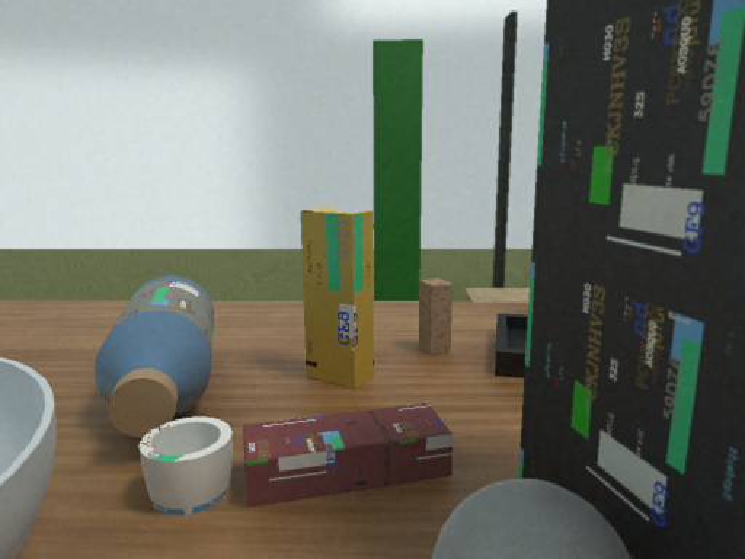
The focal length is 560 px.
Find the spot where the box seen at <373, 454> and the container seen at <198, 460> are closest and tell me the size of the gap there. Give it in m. 0.005
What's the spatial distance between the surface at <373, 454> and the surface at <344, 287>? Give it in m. 0.123
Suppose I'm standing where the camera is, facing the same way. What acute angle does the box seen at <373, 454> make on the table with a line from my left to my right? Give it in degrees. 14
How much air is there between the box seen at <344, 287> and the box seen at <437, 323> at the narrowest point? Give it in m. 0.059
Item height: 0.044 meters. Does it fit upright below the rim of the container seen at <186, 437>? no
